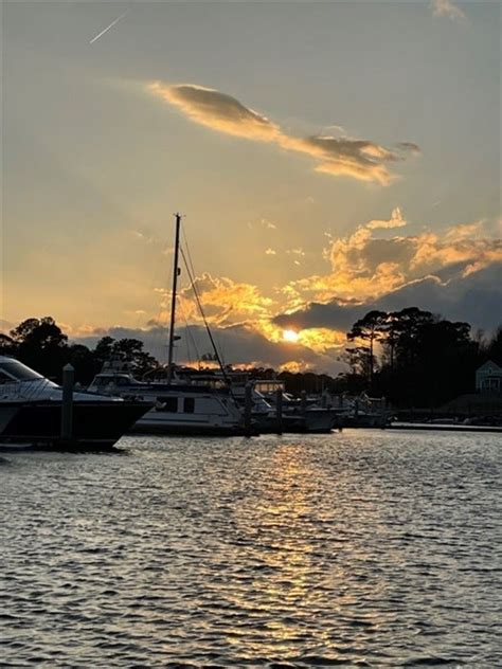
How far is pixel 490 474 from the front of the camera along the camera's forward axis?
141 feet

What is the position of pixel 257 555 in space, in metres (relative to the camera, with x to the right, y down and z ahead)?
(0.13, 4.13, 18.88)

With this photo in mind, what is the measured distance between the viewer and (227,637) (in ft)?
42.1

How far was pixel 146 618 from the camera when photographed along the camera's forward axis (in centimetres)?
1366

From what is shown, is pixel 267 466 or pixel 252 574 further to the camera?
pixel 267 466

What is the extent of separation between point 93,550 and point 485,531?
9282 millimetres

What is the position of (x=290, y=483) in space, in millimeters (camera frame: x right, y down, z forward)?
(1365, 5115, 34719)

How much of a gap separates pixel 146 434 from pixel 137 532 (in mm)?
45819

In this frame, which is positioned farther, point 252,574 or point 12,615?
point 252,574

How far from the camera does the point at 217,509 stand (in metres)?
25.8

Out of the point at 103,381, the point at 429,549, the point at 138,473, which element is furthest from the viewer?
the point at 103,381

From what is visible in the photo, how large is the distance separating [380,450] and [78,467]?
28.6 metres

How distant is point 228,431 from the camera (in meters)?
67.4

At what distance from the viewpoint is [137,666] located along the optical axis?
37.6 feet

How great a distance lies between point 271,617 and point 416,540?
26.0 ft

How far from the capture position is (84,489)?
29.3m

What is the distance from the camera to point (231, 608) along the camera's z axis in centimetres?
1449

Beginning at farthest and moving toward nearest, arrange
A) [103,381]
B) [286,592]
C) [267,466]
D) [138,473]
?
1. [103,381]
2. [267,466]
3. [138,473]
4. [286,592]

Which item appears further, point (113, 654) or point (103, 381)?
point (103, 381)

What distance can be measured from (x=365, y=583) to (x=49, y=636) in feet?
19.1

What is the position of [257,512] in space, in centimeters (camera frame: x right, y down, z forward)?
(17, 451, 2550)

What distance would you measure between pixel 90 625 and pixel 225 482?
821 inches

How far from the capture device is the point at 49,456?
40844 millimetres
